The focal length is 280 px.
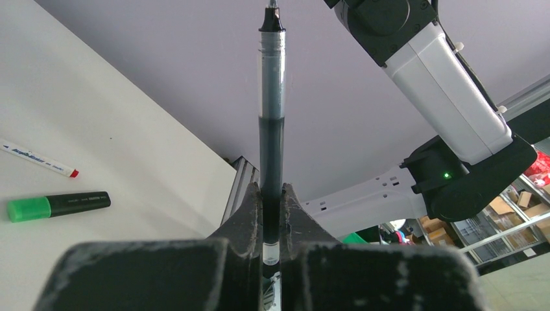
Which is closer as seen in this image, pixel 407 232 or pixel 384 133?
pixel 384 133

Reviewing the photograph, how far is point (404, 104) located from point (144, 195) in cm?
58.1

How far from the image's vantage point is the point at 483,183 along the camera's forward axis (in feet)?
1.03

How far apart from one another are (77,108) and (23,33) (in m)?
0.15

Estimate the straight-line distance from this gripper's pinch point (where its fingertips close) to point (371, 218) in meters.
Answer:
0.27

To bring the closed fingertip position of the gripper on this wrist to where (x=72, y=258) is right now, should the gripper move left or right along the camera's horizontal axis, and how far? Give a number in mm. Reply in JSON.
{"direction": "left", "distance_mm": 23}

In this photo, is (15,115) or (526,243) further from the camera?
(526,243)

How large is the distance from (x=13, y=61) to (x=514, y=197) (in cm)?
440.6

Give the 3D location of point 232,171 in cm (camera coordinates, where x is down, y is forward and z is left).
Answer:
(3.6, 67.5, 10.6)

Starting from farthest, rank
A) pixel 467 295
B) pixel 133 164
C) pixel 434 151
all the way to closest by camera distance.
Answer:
pixel 133 164 > pixel 434 151 > pixel 467 295

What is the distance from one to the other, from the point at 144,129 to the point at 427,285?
1.881 feet

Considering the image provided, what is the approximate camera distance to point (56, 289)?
0.103 feet

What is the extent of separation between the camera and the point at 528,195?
3.22m

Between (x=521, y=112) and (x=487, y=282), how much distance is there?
386.2 cm

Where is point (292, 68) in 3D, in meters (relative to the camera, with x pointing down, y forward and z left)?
(-0.194, 0.612, -0.036)

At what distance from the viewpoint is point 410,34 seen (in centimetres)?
22.8

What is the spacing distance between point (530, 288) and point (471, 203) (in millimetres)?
4158

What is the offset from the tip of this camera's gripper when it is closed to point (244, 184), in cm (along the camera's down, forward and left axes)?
(5.0, 53.4, 7.6)

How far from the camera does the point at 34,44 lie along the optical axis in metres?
0.45

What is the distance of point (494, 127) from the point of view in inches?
11.29

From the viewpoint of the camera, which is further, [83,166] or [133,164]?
[133,164]

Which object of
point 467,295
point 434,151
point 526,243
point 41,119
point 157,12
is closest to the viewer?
point 467,295

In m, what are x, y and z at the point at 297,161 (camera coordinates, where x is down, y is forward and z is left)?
(0.012, 0.744, -0.055)

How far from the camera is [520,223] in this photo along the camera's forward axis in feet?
10.20

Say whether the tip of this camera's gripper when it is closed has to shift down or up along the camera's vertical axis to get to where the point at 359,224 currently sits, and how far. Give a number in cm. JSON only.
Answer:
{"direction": "down", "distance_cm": 7.6}

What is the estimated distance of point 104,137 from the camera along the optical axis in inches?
17.85

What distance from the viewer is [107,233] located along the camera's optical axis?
14.59 inches
